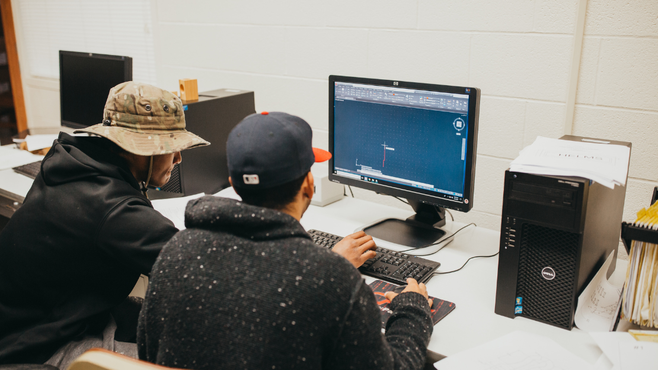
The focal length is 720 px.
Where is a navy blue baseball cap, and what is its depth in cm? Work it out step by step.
Position in the image: (271, 150)
Edge pixels: (227, 159), (329, 153)
Apparent size = √((329 − 227)² + (159 − 153)²) = 102 px
Real size ≈ 20.2 cm
Depth = focal length × real size / apparent size = 720 × 20.2 / 102 = 142.6 cm
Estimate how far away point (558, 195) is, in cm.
156.6
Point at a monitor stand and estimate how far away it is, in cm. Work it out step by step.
Position in the image: (412, 227)
Edge pixels: (366, 233), (444, 220)
Apparent size = √((444 − 366)² + (233 − 220)²) = 79 px
Real size ≈ 23.8 cm
Depth = focal length × real size / apparent size = 720 × 23.8 / 79 = 216.9 cm
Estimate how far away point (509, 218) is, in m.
1.645
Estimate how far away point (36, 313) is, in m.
1.768
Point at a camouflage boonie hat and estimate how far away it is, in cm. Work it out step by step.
Position in the image: (144, 120)
Edge pixels: (104, 109), (209, 142)
Apparent size = √((209 − 104)² + (142 − 109)²) = 110 px
Real size ≈ 28.8 cm
Depth = focal length × real size / apparent size = 720 × 28.8 / 110 = 188.5 cm
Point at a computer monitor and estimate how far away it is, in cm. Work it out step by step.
Position in the image: (405, 149)
Edge pixels: (353, 77), (460, 211)
Apparent size = √((460 − 353)² + (211 − 77)²) = 171 px
Real size ≈ 49.0 cm
Depth = focal length × real size / apparent size = 720 × 49.0 / 171 = 206.3 cm
